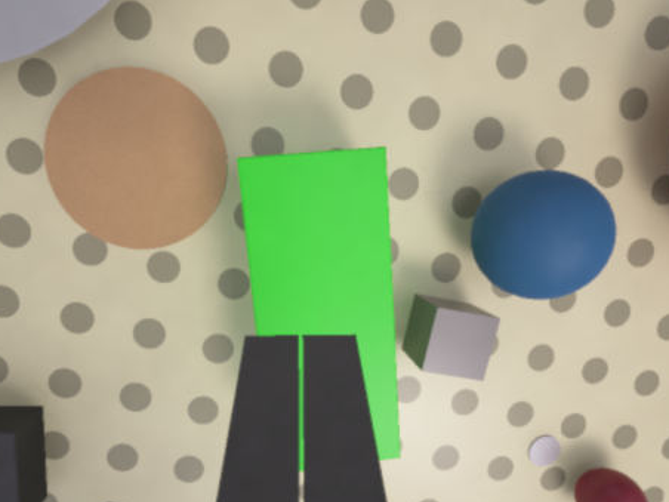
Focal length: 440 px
- From where this photo was taken, how far away is the box near x=326, y=262? A rough figure will do.
- 8 inches
- Find the distance between the block near x=450, y=336 and the camera. A rough figure will do.
- 9 inches
- When you look at this photo, can you tell me which of the two, the ball near x=543, y=234 or the point at x=43, y=375, is positioned farther away from the camera that took it?
- The point at x=43, y=375
- distance from the coaster near x=135, y=157 to the coin near x=543, y=450? A rough figure will do.
- 12 inches
- So how far away from us is the coaster near x=135, y=157 in this picture? A rough figure will do.
- 9 inches
- The box near x=326, y=262 is how far from the block near x=450, y=336? A rough figure will do.
- 3 inches
- Could you tell me how far apart the point at x=105, y=447 and the point at x=43, y=375 really are? A rough figure will do.
- 2 inches
